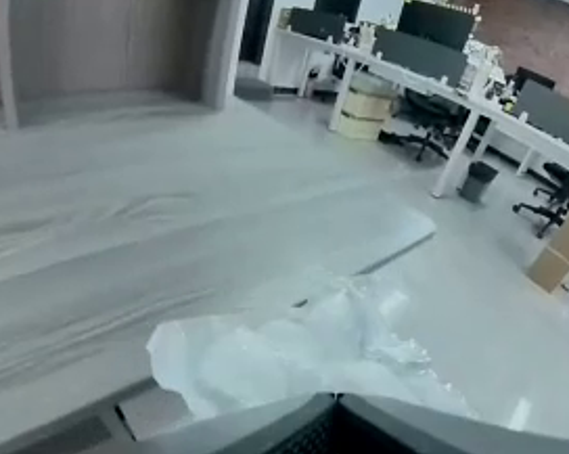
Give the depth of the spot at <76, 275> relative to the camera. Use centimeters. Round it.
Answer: 16 centimeters.
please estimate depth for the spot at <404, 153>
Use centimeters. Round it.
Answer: 301 centimeters.
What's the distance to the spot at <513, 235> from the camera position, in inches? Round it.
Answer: 81 inches.
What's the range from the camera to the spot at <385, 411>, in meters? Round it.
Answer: 0.09 meters.
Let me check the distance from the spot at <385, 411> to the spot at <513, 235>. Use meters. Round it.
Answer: 2.63 meters.
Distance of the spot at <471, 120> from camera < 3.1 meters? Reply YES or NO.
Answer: YES.
